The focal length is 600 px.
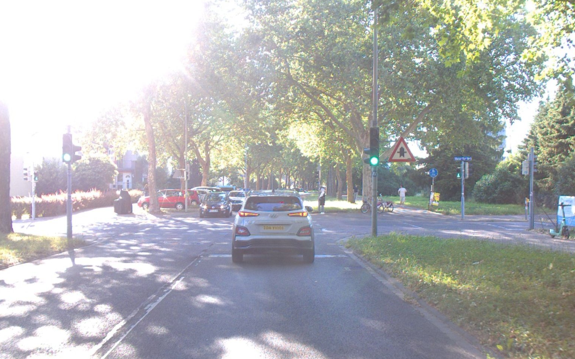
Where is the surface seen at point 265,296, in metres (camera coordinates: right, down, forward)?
(-0.33, 1.64, 8.86)

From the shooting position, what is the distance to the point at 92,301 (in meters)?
8.45

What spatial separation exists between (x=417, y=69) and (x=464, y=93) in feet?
19.1

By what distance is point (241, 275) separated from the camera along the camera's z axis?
1109 cm

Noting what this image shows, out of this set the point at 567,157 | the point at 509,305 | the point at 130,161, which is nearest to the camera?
the point at 509,305

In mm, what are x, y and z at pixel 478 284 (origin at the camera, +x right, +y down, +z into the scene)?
(2751, 1446, 8742)

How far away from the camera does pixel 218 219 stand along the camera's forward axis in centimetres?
3205

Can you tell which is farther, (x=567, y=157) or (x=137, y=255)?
(x=567, y=157)

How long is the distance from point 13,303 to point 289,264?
598 cm

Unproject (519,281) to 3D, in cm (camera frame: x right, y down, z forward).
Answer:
(333, 139, 869)

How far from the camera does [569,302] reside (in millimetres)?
7407

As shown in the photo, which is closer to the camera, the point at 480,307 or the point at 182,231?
the point at 480,307

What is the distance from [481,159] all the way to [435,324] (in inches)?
2698

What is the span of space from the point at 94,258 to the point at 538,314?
34.6 feet

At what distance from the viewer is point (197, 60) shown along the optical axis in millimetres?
38651

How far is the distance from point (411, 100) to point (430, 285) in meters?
30.1

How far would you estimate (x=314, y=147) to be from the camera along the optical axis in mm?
61638

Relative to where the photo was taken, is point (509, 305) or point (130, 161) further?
point (130, 161)

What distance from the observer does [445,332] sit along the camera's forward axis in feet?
22.0

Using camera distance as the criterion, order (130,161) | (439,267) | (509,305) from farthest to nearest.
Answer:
(130,161) > (439,267) > (509,305)

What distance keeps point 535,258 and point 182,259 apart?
7.52m

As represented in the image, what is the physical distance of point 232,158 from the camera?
219 feet

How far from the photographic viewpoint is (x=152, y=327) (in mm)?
6718
